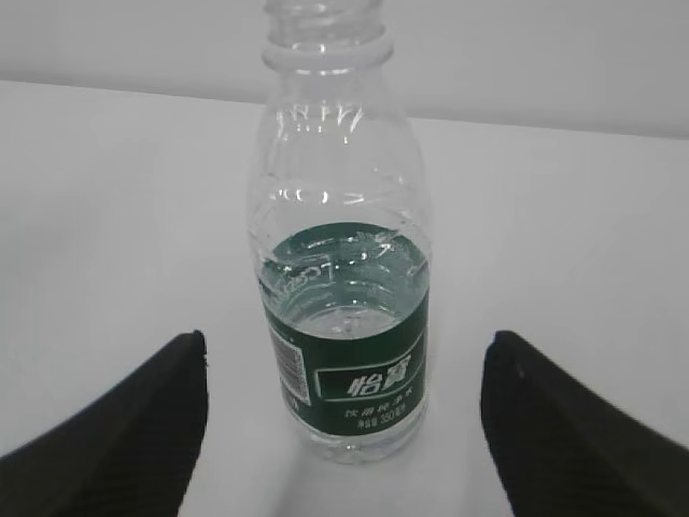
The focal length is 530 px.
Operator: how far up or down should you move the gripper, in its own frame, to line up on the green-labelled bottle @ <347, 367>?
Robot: It's 1.4 inches down in the gripper's frame.
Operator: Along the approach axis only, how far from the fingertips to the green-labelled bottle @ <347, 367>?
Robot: I'd say 1.6 inches.
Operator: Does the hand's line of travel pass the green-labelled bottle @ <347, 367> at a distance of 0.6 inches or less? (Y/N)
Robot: N
